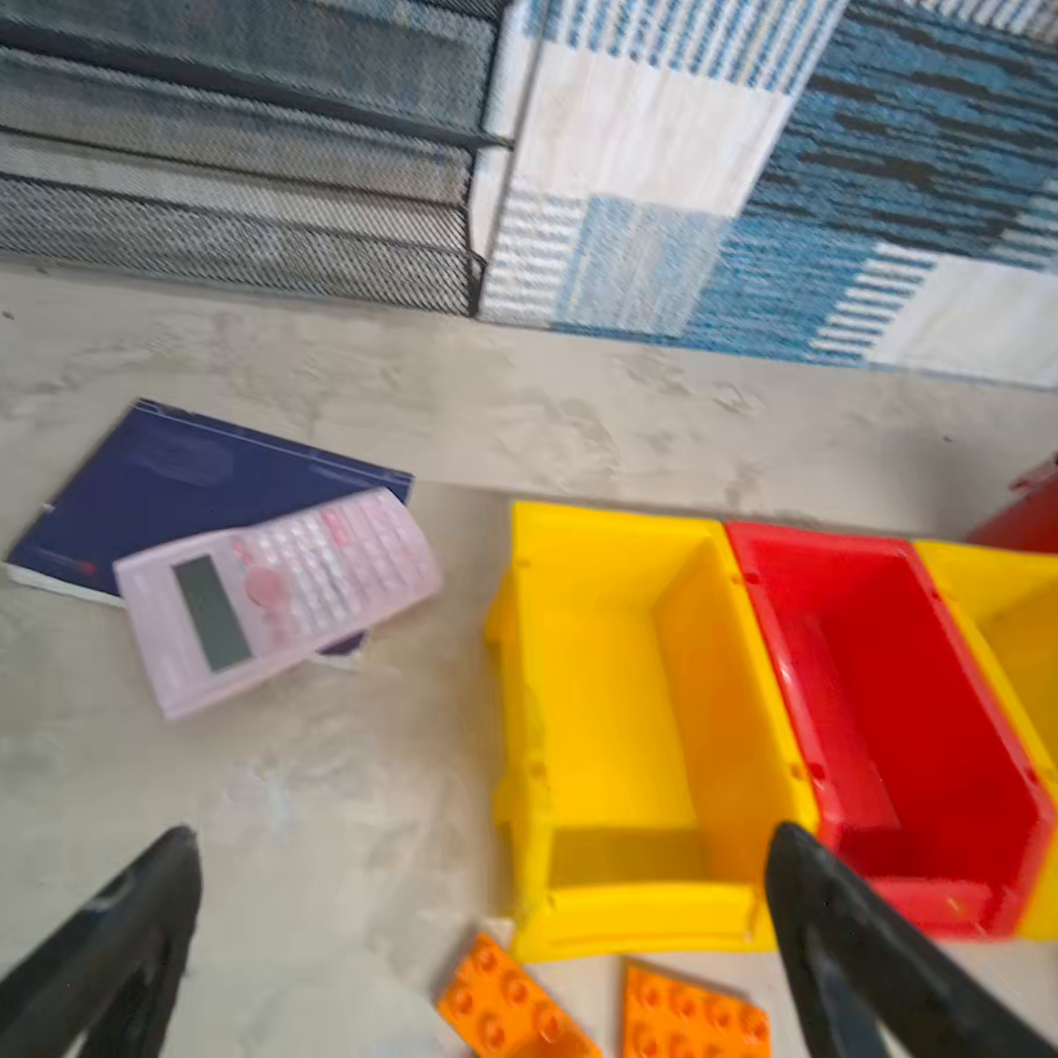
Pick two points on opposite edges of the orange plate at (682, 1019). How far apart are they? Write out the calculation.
Real size ≈ 6.1 cm
Edge pixels: (624, 1010), (761, 1010)
Size in the image = 761 - 624 = 137 px
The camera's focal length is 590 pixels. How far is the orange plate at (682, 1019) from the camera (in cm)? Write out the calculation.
Depth = focal length × real size / size in the image = 590 × 6.1 / 137 = 26.3 cm
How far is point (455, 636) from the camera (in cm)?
34.1
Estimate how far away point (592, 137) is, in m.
0.444
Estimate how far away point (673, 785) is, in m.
0.314
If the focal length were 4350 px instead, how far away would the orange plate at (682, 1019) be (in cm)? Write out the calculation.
Depth = focal length × real size / size in the image = 4350 × 6.1 / 137 = 193.7 cm
